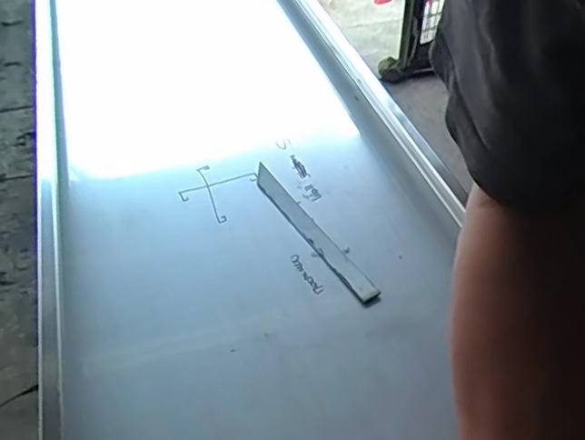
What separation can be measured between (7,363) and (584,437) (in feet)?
1.478

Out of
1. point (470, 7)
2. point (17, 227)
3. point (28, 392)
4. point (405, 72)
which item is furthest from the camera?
point (405, 72)

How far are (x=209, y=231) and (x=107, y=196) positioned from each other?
0.118 metres

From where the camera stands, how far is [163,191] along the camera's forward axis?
2.154ft

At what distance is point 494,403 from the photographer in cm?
27.1

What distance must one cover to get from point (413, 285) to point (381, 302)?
36 millimetres

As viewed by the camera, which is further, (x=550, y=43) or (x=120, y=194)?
(x=120, y=194)

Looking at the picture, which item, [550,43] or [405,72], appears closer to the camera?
[550,43]

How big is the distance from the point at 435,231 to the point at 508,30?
39.6 cm

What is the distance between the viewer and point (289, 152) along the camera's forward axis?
28.12 inches

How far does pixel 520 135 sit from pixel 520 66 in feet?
0.098

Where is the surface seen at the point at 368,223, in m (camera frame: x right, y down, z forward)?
(0.077, 0.003, 0.618)

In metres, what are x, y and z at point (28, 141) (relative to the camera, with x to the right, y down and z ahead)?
(-0.327, -0.097, 0.750)

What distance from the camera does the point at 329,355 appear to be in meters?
0.507

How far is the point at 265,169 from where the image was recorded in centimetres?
67.7

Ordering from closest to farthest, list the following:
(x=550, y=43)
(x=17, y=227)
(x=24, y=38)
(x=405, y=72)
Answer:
(x=550, y=43)
(x=17, y=227)
(x=24, y=38)
(x=405, y=72)

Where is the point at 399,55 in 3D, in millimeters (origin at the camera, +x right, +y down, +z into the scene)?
(418, -642, 2371)

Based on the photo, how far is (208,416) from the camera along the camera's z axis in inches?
18.50

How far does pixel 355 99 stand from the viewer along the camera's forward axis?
2.546 ft

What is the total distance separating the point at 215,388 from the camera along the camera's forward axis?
1.588 feet

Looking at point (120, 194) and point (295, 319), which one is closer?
point (295, 319)

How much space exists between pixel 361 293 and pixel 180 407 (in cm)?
18.7

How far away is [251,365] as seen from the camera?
501mm
